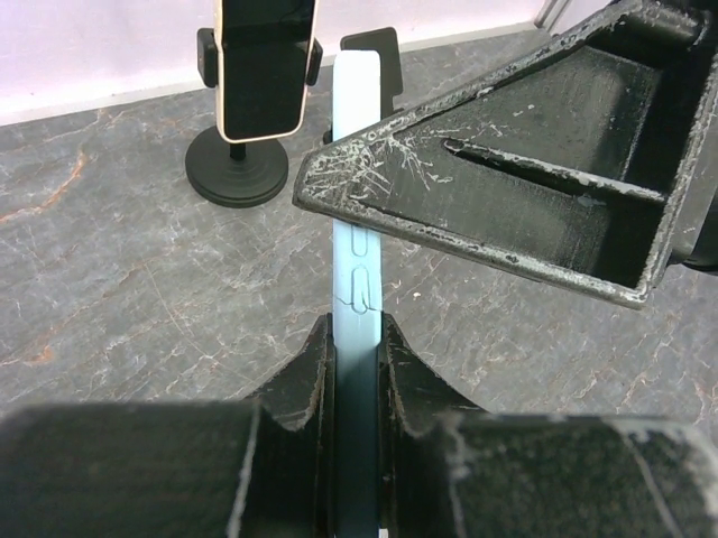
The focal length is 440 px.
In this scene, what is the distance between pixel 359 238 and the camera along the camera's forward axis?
109 millimetres

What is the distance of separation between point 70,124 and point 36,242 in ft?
0.488

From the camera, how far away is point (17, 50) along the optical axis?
0.441 metres

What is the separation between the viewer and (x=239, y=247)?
0.458m

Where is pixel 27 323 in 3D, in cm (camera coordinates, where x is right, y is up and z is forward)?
(-29.7, -4.7, 38.2)

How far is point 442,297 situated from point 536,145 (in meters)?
0.388

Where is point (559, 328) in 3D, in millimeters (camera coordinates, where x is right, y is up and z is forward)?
(221, -67, 500)

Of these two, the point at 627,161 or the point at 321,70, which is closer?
the point at 627,161

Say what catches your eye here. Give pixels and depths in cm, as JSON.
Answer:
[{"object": "phone stand", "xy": [236, 174], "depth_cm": 47.5}, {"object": "worktop", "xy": [112, 280], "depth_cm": 41.4}, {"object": "light-blue phone", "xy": [357, 269], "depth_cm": 10.8}]

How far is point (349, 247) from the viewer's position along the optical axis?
0.355ft

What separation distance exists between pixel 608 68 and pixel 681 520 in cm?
10.4

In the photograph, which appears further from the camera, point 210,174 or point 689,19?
point 210,174

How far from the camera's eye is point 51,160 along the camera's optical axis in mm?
455

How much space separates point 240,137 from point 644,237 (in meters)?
0.347

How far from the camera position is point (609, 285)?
0.093 m

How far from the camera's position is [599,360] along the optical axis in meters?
0.493

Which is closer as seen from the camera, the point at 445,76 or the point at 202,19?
the point at 202,19

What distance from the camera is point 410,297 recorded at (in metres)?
0.476
